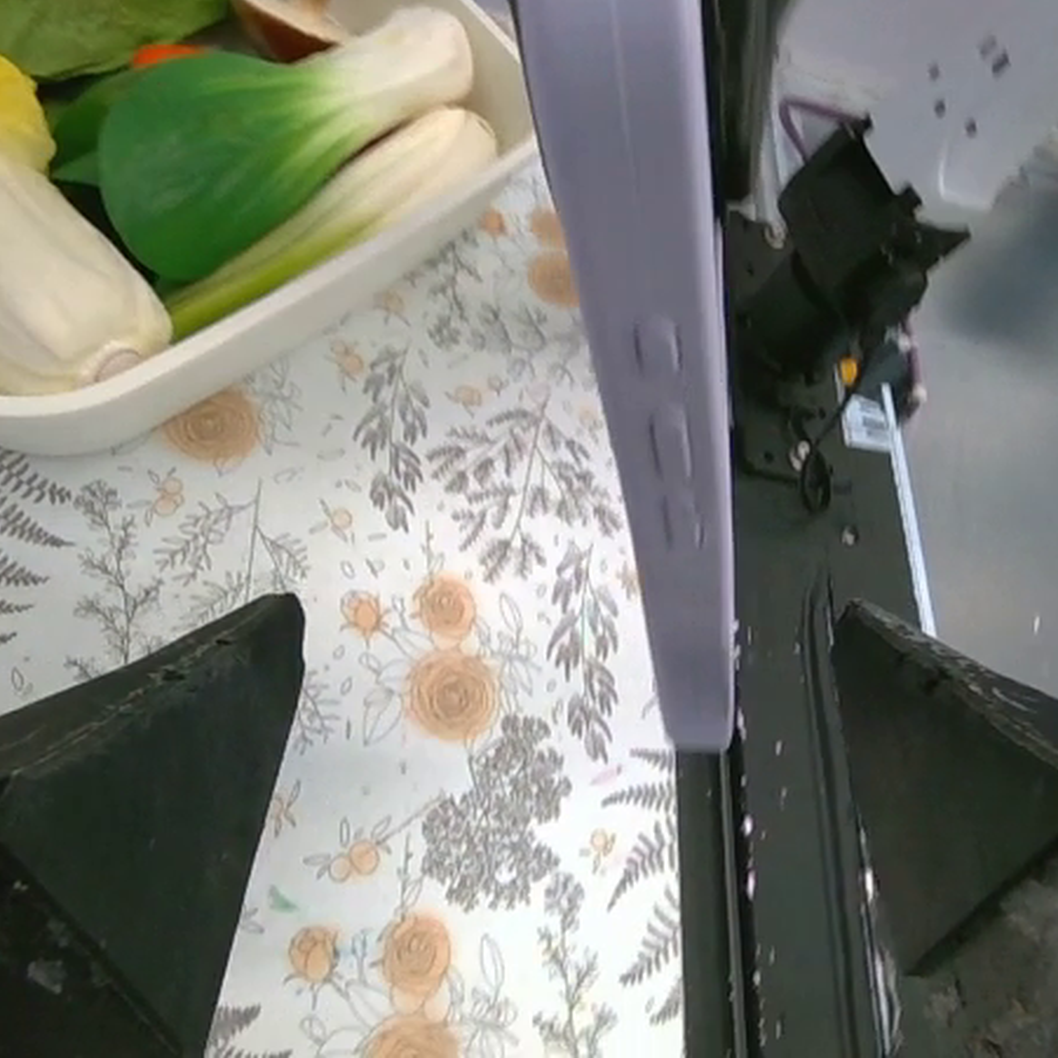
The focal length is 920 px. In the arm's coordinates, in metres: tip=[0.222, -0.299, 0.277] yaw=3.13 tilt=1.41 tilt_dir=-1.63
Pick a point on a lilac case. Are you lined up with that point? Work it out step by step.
Lilac case: at (608, 1)
Where the gripper would land, going straight down: (365, 868)
Offset right in the image ≈ -0.029 m, after correcting for the viewing angle (in raw pixels, the point is right of the landing spot)
Offset up in the image ≈ -0.001 m
Image right, in the arm's axes = (cos(yaw), sin(yaw)) = (cos(3.13), sin(3.13)) = (-1.000, 0.012)
Image up, in the arm's axes = (-sin(yaw), cos(yaw)) = (-0.012, -1.000)
Move = offset right * image right + offset up * image up = -0.029 * (-1.000, 0.012) + (-0.001) * (-0.012, -1.000) = (0.029, 0.001) m
New position = tip + move = (0.222, -0.299) + (0.029, 0.001) = (0.251, -0.298) m
Distance to move = sqrt(0.029^2 + 0.001^2) = 0.029 m
Lined up (within 0.02 m)? 0.029 >= 0.02, so no
